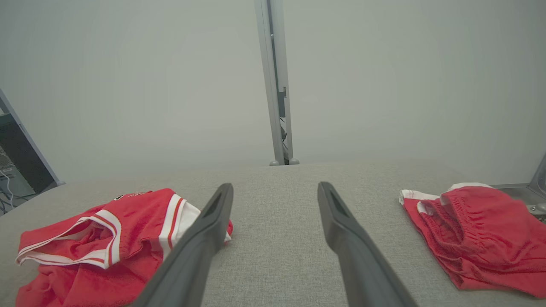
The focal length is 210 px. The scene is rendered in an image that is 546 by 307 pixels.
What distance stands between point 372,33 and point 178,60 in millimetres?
578

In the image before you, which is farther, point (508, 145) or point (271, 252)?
point (508, 145)

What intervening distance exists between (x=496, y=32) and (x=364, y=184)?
0.634 meters

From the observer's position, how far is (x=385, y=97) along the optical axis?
663 mm

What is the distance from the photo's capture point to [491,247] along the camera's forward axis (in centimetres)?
20.4

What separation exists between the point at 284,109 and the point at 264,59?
167mm

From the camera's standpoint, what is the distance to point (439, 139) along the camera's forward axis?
0.714 meters

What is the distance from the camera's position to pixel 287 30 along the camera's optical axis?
600 mm

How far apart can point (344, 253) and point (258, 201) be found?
0.984 ft

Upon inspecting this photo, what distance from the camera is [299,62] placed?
638 mm

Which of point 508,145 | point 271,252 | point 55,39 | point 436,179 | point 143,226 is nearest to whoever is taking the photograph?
point 143,226

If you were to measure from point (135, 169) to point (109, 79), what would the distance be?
1.122 feet

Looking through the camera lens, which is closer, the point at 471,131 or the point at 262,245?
the point at 262,245

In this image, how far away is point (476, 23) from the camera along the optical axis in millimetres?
542

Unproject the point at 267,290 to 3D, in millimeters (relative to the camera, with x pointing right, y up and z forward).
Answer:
(-6, -132, 230)

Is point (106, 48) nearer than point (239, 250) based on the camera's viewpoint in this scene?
No

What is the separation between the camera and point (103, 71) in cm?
67.5

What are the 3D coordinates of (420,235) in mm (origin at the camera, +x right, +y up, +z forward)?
(193, -85, 271)

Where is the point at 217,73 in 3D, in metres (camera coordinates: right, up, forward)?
(-0.176, 0.307, 0.666)

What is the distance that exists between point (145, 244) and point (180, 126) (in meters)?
0.605

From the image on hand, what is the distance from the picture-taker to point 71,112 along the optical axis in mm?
745

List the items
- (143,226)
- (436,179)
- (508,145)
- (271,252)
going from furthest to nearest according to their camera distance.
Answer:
(508,145) > (436,179) > (271,252) > (143,226)

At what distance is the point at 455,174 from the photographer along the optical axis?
0.409 m
